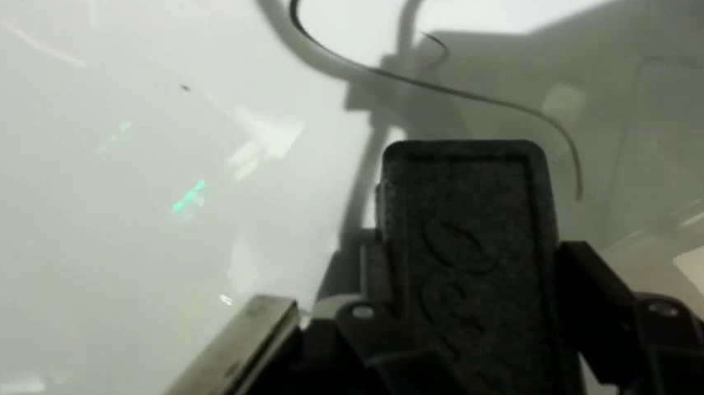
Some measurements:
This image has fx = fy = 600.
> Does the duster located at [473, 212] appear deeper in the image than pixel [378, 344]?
yes
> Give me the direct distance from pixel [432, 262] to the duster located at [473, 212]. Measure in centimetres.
2.0 centimetres
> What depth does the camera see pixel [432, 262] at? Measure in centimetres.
15.8 centimetres
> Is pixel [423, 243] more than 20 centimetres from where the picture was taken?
no
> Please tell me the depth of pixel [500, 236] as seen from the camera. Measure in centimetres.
16.2 centimetres
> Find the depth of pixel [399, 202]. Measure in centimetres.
16.5 centimetres
